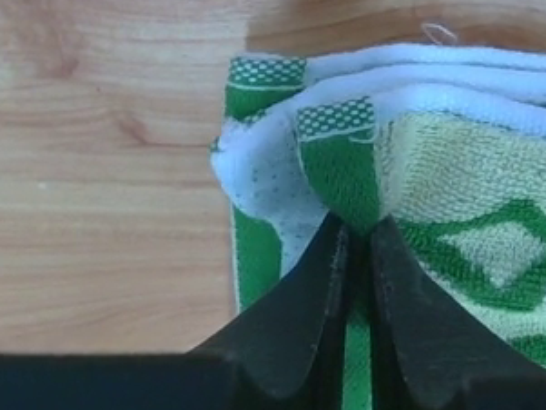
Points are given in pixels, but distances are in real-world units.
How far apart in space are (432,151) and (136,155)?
0.066 meters

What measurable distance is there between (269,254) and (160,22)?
5.2cm

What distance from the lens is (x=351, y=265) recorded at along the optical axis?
125mm

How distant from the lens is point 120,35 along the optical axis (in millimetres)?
145

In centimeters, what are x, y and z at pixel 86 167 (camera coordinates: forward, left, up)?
(16.3, 4.1, 0.9)

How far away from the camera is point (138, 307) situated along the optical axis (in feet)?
0.605

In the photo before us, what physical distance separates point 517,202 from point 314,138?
43mm

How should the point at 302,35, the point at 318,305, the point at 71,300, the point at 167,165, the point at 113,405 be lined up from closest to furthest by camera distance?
the point at 113,405
the point at 318,305
the point at 302,35
the point at 167,165
the point at 71,300

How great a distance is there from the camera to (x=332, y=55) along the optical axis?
0.131 m

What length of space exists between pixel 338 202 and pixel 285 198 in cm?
1.1

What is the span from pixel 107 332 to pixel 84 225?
0.108 feet

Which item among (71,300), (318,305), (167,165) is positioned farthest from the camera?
(71,300)

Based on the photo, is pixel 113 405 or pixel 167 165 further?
pixel 167 165

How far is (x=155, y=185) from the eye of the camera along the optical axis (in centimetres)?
16.4

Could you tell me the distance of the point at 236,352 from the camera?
0.083m

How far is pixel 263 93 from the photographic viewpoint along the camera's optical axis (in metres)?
0.130

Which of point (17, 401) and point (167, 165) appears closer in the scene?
point (17, 401)

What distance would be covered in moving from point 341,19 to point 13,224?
3.61 inches

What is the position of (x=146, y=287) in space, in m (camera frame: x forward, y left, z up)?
(0.181, 0.030, -0.020)

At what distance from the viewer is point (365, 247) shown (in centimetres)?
13.1

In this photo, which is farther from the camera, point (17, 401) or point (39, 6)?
point (39, 6)

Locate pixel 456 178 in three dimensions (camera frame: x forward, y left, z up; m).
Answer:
(0.135, -0.036, 0.005)

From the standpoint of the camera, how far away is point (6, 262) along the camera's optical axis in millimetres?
181
